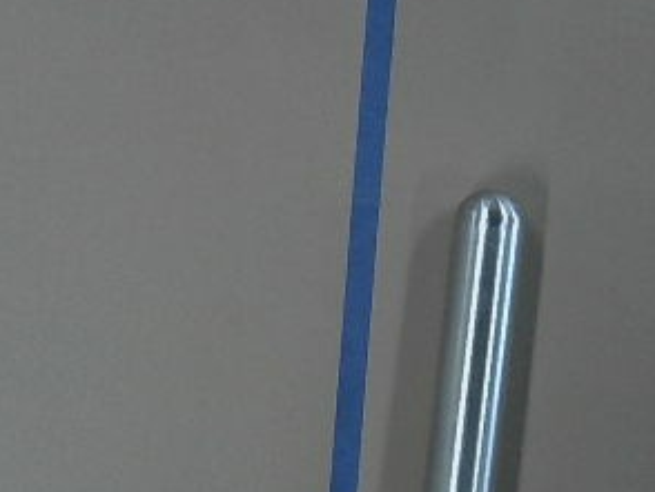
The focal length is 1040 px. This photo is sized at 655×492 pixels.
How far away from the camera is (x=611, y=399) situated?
0.368 metres

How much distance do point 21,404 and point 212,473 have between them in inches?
2.76

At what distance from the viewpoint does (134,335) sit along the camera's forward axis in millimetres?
358

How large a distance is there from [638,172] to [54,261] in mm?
206

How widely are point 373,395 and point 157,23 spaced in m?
0.148

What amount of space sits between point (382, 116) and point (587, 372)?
0.382 feet

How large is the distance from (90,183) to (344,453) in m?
0.128

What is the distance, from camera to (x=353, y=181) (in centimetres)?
36.2

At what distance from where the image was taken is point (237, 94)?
35.9cm

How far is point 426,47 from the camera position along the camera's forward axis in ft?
1.188

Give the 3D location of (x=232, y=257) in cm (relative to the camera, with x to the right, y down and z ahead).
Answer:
(-3.3, 0.4, 36.0)

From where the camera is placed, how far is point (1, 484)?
0.356m

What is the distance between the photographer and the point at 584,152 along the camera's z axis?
0.366 m

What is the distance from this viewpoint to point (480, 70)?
36.3 cm

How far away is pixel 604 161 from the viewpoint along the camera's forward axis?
1.202 ft

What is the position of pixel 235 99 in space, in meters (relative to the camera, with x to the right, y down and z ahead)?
(-0.032, -0.050, 0.359)

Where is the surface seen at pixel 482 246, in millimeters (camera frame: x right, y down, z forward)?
(53, 0, 352)

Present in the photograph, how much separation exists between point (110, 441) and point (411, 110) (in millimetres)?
156
